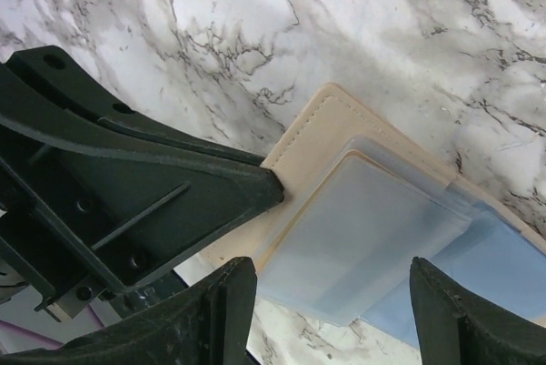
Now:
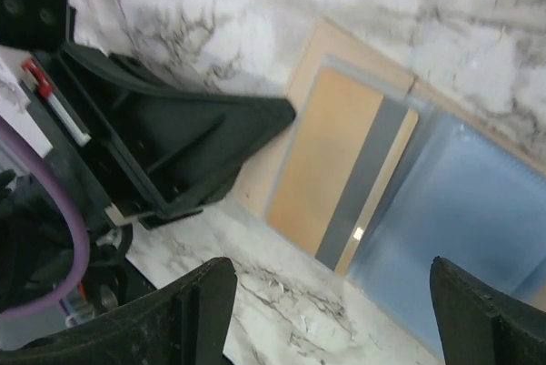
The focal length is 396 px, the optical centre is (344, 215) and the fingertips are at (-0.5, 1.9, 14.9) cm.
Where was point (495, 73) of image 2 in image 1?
[524, 164]
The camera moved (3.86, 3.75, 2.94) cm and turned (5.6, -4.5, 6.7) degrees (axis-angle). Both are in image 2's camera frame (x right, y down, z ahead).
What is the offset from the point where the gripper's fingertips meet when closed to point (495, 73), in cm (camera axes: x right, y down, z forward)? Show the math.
In image 1: (524, 164)
Lens distortion: small
Without the rotation = (524, 164) rotated by (-5.6, 4.5, -6.7) degrees = (556, 179)
Disparity in y = 179 - 73 = 106 px
Pixels from centre = 179 - 215 = -36 px
Depth = (focal length · move down - pixels from centre · move ahead) / disparity = (396 · 3.75 - (-36) · 2.94) / 106 = (1485 - (-105.84)) / 106 = 1590.84 / 106 = 15.0 cm
Right of the camera = (x - centre x) · depth / focal length = (495 - 344) · 15.0 / 396 = 5.7 cm
Down from the camera = (y - centre y) · depth / focal length = (73 - 215) · 15.0 / 396 = -5.4 cm
Offset = (right, down, depth) - fingertips = (5.7, -5.4, 15.0) - (-0.5, 1.9, 14.9) = (6.2, -7.3, 0.1) cm
If I closed now, would that point be between the fingertips? no
